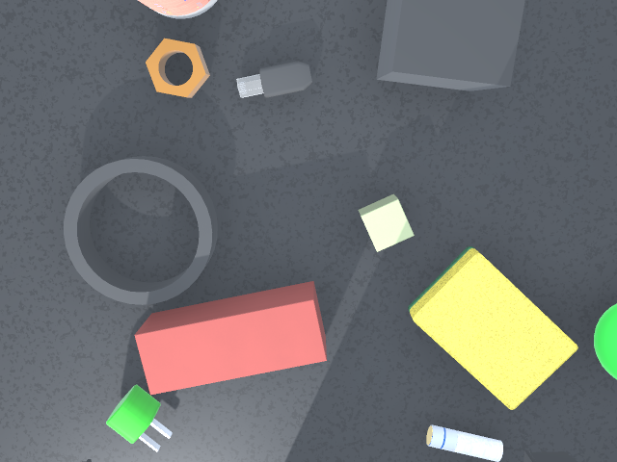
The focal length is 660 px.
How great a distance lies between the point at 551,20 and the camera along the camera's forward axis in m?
0.410

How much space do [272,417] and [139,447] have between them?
0.096 metres

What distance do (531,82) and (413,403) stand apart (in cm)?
22.7

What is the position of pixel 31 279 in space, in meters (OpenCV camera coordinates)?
(-0.185, 0.033, 0.443)

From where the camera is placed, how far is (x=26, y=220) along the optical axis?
1.428 ft

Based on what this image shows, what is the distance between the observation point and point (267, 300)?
41.6 cm

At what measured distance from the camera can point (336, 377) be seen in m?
0.453

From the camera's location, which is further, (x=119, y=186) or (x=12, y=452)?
(x=12, y=452)

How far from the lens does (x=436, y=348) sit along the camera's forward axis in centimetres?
44.9

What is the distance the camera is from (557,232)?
1.423 feet

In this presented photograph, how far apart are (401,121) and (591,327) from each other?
0.190 metres

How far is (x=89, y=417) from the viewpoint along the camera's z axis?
1.509ft

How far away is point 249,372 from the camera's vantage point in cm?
40.6

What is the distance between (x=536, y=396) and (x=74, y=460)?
12.79 inches

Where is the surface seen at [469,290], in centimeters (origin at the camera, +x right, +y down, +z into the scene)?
(10.1, 3.7, 41.5)

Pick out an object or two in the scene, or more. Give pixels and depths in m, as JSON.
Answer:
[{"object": "cube", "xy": [386, 222], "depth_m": 0.408}, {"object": "nut", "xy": [161, 59], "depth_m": 0.402}, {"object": "block", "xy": [231, 338], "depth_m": 0.402}, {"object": "sponge", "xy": [491, 328], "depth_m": 0.419}, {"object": "plug", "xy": [276, 80], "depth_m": 0.405}]
